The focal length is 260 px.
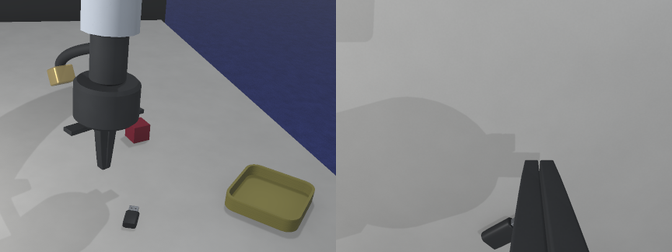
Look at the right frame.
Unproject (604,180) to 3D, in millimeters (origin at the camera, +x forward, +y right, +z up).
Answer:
(161, 62, -34)

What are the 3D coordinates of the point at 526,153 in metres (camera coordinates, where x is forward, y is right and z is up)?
(0.154, 0.013, -0.016)

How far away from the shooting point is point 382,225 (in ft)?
0.647

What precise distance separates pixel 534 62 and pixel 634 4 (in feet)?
0.162

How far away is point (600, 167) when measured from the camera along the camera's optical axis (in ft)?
0.510

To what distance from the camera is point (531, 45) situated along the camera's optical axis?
0.396 ft

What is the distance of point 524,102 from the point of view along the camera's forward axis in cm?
13.6

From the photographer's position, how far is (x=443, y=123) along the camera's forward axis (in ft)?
0.481

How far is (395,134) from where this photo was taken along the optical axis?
0.501 ft

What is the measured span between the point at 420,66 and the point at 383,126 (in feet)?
0.149

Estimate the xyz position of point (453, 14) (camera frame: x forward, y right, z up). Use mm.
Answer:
(116, -22, 51)

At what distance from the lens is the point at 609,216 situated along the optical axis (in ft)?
0.581

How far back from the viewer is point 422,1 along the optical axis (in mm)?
114

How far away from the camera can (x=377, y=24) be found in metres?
0.121

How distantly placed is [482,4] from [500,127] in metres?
0.064
